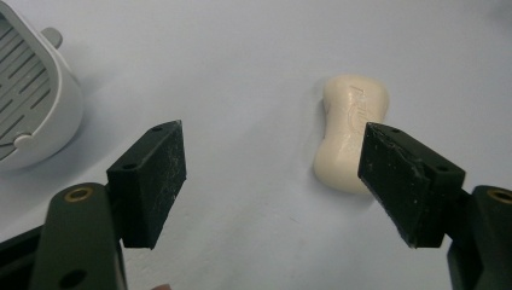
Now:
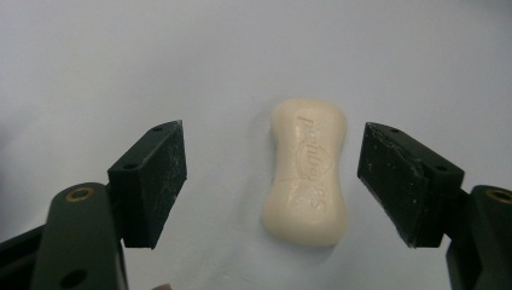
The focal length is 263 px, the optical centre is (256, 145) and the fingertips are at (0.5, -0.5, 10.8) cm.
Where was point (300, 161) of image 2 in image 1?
[352, 119]
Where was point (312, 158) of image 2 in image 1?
[361, 118]
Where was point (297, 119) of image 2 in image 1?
[350, 87]
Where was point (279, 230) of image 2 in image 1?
[328, 177]
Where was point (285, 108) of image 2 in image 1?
[339, 80]
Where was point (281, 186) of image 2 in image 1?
[335, 137]
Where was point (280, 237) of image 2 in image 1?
[328, 184]
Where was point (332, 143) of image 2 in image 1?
[378, 108]
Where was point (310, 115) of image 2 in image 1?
[361, 85]
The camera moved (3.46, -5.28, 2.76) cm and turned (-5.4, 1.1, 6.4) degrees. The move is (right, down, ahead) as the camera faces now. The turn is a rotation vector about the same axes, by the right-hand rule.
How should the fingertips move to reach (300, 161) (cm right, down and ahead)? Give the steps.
Match in image 1: (352, 119)
Lens distortion: small
Corrected for the turn = (352, 119) rotated by (5.4, -1.1, -6.4) degrees = (343, 84)
Shift in y = 84 − 161 = -77 px
Pixels from centre = 84 − 145 = -61 px
Depth = (focal length × move down − pixels from centre × move ahead) / shift = (263 × (-5.28) − (-61) × 2.76) / (-77) = (-1388.64 − (-168.36)) / (-77) = -1220.28 / (-77) = 15.8 cm
Right of the camera = (x − centre x) × depth / focal length = (300 − 256) × 15.8 / 263 = 2.6 cm
Down from the camera = (y − centre y) × depth / focal length = (161 − 145) × 15.8 / 263 = 1.0 cm
Offset = (right, down, depth) − fingertips = (2.6, 1.0, 15.8) − (0.5, -0.5, 10.8) = (2.1, 1.5, 5.0) cm
Is that point where the fingertips would close? no
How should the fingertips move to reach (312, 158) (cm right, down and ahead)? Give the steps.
Match in image 1: (361, 118)
Lens distortion: small
Corrected for the turn = (361, 118) rotated by (5.4, -1.1, -6.4) degrees = (352, 82)
Shift in y = 82 − 158 = -76 px
Pixels from centre = 82 − 145 = -63 px
Depth = (focal length × move down − pixels from centre × move ahead) / shift = (263 × (-5.28) − (-63) × 2.76) / (-76) = (-1388.64 − (-173.88)) / (-76) = -1214.76 / (-76) = 16.0 cm
Right of the camera = (x − centre x) × depth / focal length = (312 − 256) × 16.0 / 263 = 3.4 cm
Down from the camera = (y − centre y) × depth / focal length = (158 − 145) × 16.0 / 263 = 0.8 cm
Offset = (right, down, depth) − fingertips = (3.4, 0.8, 16.0) − (0.5, -0.5, 10.8) = (2.9, 1.3, 5.2) cm
Is that point where the fingertips would close? no
